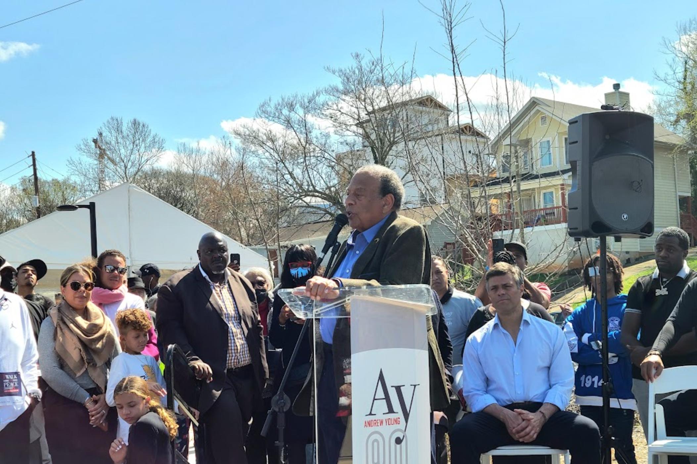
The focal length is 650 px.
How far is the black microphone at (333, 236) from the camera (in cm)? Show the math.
Edges: (340, 213), (320, 266)
True span parallel to the image plane ≈ 30.2 cm
Span in the image = √((340 - 320)² + (266 - 213)²) = 57 px
Distance = focal length · true span / span in the image = 650 · 30.2 / 57 = 344.4 cm
